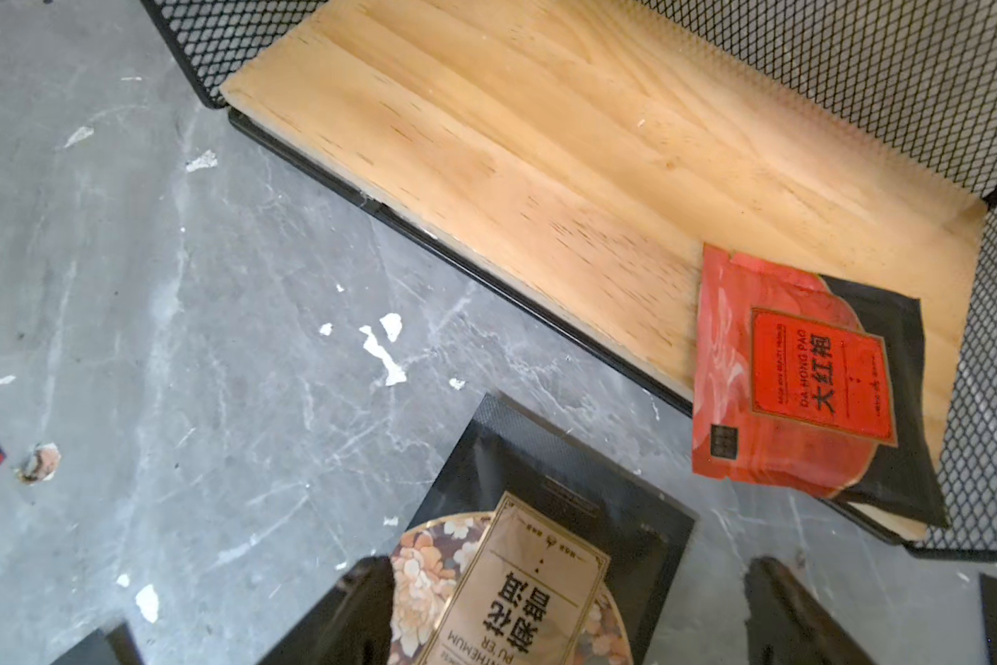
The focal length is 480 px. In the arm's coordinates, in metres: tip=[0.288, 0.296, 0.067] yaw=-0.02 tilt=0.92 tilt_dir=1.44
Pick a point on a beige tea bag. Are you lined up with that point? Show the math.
Beige tea bag: pixel (514, 620)
Spot straight below the gripper: (542, 576)
Offset right in the picture ~ -0.007 m
Offset up in the picture ~ -0.010 m
Picture right, in the arm's axes = (cos(yaw), sin(yaw)) = (cos(-0.02), sin(-0.02)) = (1.000, -0.020)
Picture up, in the arm's axes = (-sin(yaw), cos(yaw)) = (0.020, 1.000)
Move = offset right * picture right + offset up * picture up = -0.007 * (1.000, -0.020) + (-0.010) * (0.020, 1.000) = (-0.007, -0.010) m
Goal = tip + move = (0.288, 0.296) + (-0.007, -0.010) = (0.281, 0.286) m
Distance to move = sqrt((-0.007)**2 + (-0.010)**2) = 0.012 m
Lined up (within 0.02 m)? 0.012 < 0.02, so yes
